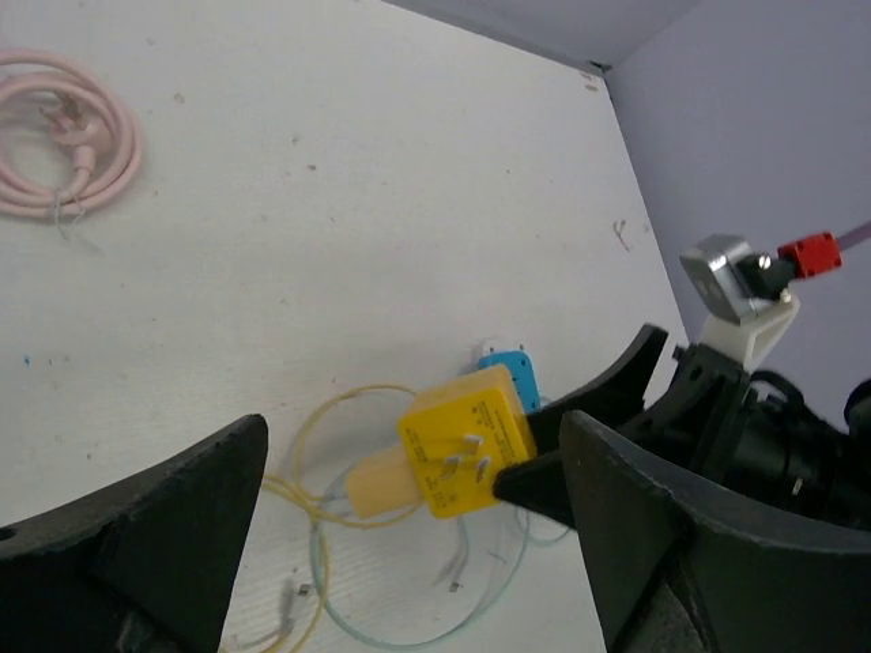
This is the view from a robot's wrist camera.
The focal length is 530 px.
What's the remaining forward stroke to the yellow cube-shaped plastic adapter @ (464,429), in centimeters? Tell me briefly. 6.3 centimetres along the approach axis.
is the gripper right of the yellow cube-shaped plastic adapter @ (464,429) No
